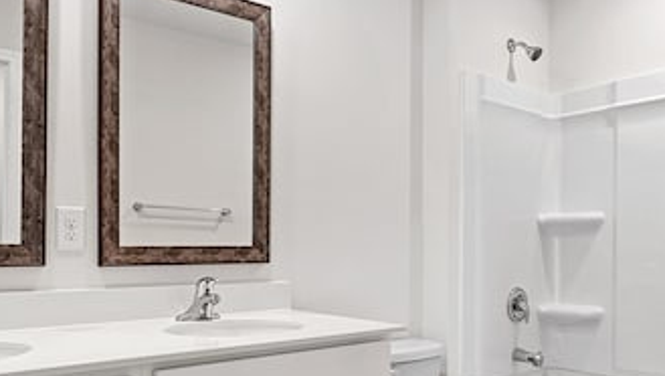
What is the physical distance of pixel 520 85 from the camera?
2909 millimetres

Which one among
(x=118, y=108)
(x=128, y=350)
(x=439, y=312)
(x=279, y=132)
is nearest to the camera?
(x=128, y=350)

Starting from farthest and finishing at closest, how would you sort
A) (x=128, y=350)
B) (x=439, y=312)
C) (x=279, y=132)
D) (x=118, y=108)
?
(x=439, y=312) → (x=279, y=132) → (x=118, y=108) → (x=128, y=350)

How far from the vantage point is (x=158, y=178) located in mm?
1736

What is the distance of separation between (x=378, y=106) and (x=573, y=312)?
1388mm

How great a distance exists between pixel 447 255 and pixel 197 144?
1.18m

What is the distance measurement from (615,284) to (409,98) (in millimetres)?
1289

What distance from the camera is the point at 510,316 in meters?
2.71

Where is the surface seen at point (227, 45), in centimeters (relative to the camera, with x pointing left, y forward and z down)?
(35, 194, -46)

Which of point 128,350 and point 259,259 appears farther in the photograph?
point 259,259

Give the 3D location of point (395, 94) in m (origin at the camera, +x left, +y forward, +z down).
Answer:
(-0.25, 2.50, -0.38)

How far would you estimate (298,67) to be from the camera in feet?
7.04

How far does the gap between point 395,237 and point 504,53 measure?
3.53 ft

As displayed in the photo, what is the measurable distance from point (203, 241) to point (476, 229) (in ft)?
4.18

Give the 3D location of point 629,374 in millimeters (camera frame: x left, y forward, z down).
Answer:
(-1328, 2654, 851)

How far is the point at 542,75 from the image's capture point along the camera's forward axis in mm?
3123

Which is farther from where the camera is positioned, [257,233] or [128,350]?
[257,233]

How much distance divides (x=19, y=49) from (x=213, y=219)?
0.73m

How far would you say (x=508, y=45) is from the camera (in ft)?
9.35

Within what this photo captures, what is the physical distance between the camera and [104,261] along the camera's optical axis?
1574mm

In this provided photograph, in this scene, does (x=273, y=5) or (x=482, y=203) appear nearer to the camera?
(x=273, y=5)

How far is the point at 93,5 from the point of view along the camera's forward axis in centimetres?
166

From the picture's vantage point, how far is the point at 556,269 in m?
2.96
